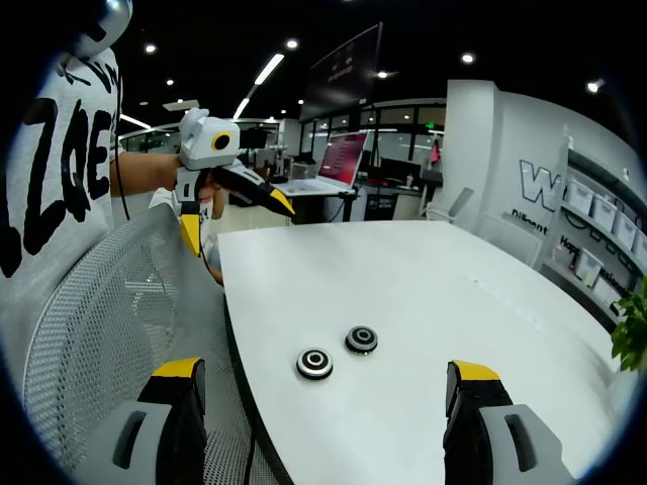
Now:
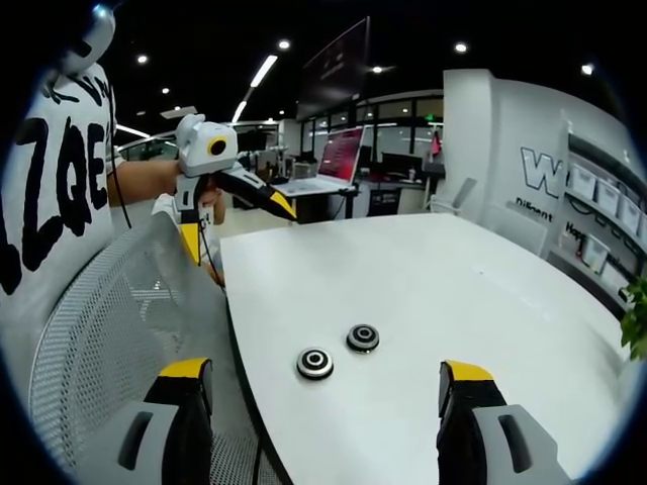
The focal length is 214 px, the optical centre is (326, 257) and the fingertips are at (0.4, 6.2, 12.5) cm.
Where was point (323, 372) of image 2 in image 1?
[323, 372]
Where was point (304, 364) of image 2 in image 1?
[305, 363]
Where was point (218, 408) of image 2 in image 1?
[211, 407]
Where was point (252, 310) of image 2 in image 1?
[250, 308]
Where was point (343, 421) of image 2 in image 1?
[342, 421]
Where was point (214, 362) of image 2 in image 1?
[207, 360]
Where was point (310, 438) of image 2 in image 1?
[311, 436]
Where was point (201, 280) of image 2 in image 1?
[198, 274]
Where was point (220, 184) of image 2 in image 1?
[219, 180]
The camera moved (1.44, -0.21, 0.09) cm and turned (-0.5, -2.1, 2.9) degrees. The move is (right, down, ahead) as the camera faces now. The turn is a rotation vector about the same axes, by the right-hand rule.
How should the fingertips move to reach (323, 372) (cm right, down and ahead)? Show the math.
Match in image 1: (323, 372)
Lens distortion: small
Without the rotation = (323, 372) rotated by (0.5, 2.1, -2.9) degrees = (337, 369)
Parallax in x = 337 − 323 = 14 px
Pixels from centre = 337 − 326 = 11 px
Depth = (focal length × move right − pixels from centre × move ahead) / parallax = (214 × 1.44 − 11 × 0.09) / 14 = (308.16 − 0.99) / 14 = 307.17 / 14 = 21.9 cm
Right of the camera ≈ -0.3 cm
Down from the camera ≈ 13.1 cm
From the fingertips = (right, down, depth) − fingertips = (-0.3, 13.1, 21.9) − (0.4, 6.2, 12.5) = (-0.7, 6.9, 9.4) cm
Between the fingers? no
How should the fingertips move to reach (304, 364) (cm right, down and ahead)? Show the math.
Match in image 1: (305, 363)
Lens distortion: small
Without the rotation = (305, 363) rotated by (0.5, 2.1, -2.9) degrees = (318, 361)
Parallax in x = 318 − 304 = 14 px
Pixels from centre = 318 − 326 = -8 px
Depth = (focal length × move right − pixels from centre × move ahead) / parallax = (214 × 1.44 − (-8) × 0.09) / 14 = (308.16 − (-0.72)) / 14 = 308.88 / 14 = 22.1 cm
Right of the camera ≈ -2.4 cm
Down from the camera ≈ 12.1 cm
From the fingertips = (right, down, depth) − fingertips = (-2.4, 12.1, 22.1) − (0.4, 6.2, 12.5) = (-2.8, 5.9, 9.6) cm
Between the fingers? no
